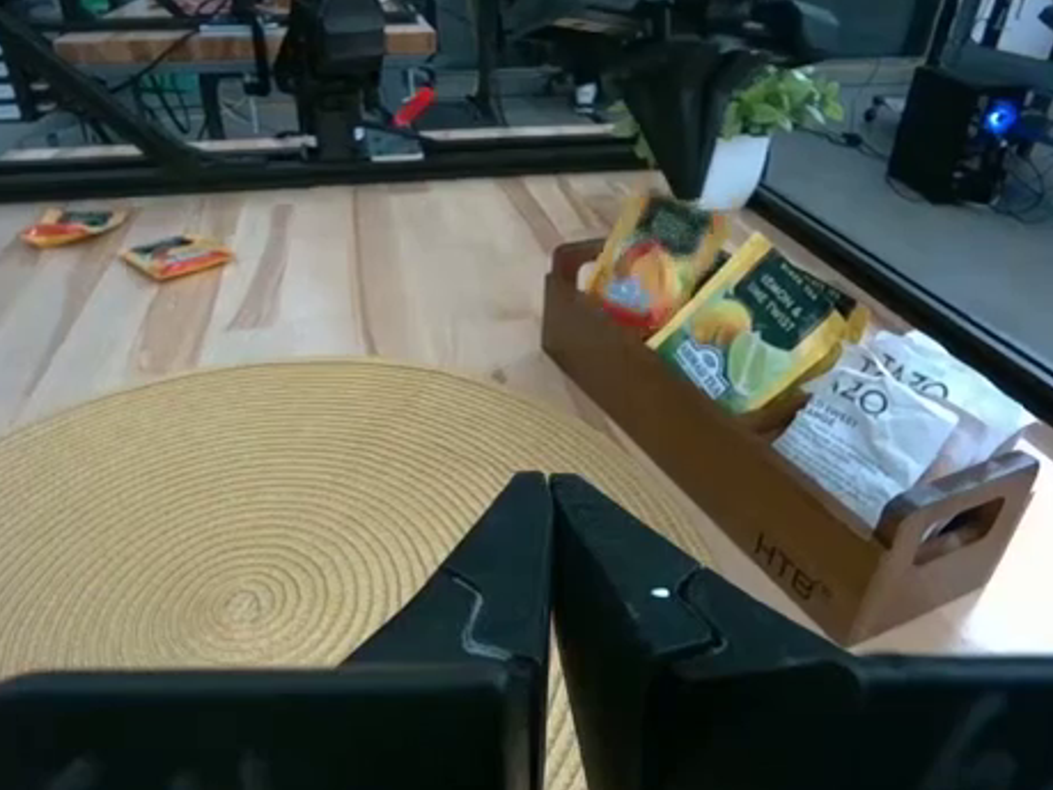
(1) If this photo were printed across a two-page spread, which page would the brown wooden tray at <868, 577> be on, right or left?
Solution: right
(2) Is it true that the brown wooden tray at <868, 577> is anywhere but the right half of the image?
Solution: no
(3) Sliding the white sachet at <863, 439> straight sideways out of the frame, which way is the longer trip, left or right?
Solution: left
